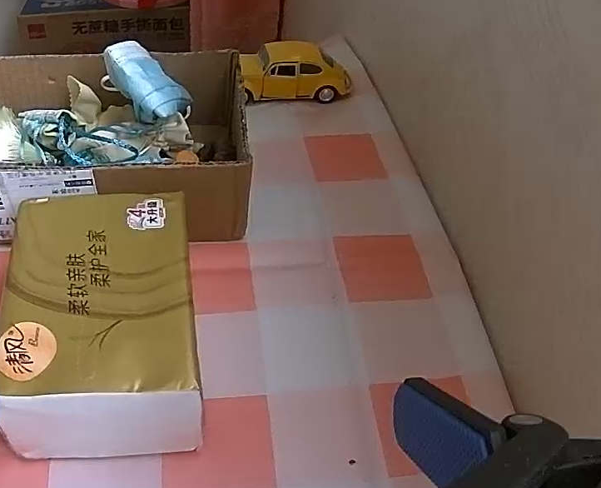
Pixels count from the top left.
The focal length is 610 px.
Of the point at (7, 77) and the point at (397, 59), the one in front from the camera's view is the point at (7, 77).
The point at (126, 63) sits 14 in from the camera.
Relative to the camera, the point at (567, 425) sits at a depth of 11 in.
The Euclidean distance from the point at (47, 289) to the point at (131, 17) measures 35 in.
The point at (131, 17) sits 41 in from the camera.
